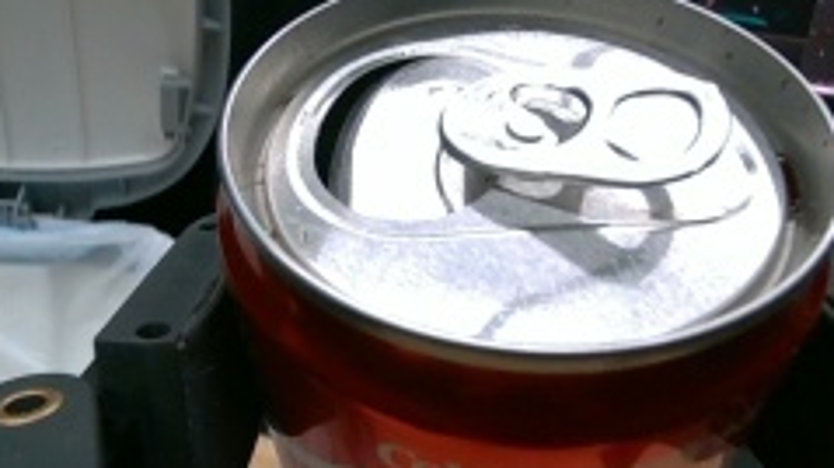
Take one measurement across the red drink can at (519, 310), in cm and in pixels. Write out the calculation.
True span ~ 5.5 cm
Endpoints: (246, 310), (814, 310)
Apparent span = 814 - 246 = 568 px
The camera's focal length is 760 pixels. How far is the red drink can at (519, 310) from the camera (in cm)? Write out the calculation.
Depth = focal length * true span / apparent span = 760 * 5.5 / 568 = 7.4 cm
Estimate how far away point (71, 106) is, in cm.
33.2
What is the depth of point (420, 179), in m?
0.080
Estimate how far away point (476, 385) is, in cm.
6.4
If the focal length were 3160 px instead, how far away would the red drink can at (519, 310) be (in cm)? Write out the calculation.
Depth = focal length * true span / apparent span = 3160 * 5.5 / 568 = 30.6 cm
